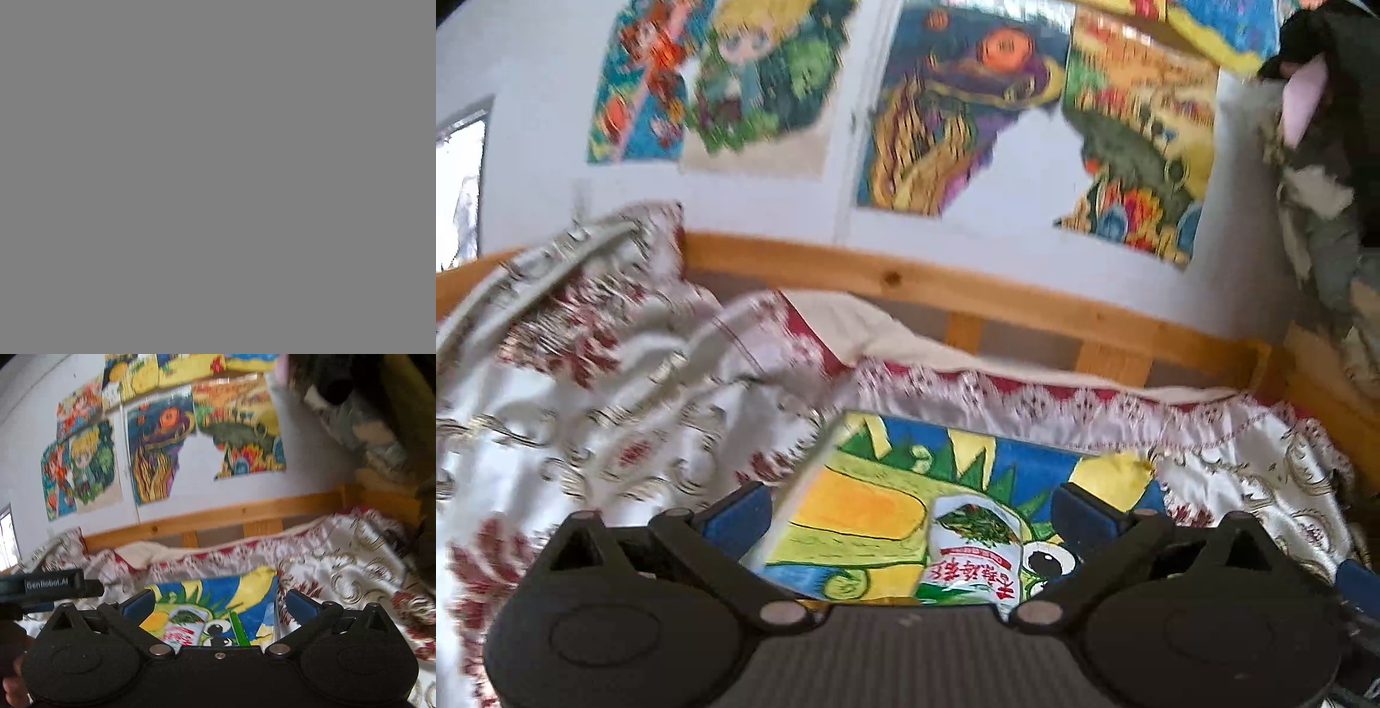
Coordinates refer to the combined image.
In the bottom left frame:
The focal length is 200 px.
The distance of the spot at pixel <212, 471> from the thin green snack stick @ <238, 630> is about 49.1 centimetres.
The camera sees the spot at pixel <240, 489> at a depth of 63.8 centimetres.
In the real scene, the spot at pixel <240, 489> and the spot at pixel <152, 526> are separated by 30.8 centimetres, point to point.
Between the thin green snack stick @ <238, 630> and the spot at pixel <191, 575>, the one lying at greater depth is the spot at pixel <191, 575>.
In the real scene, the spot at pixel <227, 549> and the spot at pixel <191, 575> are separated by 11.7 centimetres, point to point.
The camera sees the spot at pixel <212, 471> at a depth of 63.3 centimetres.
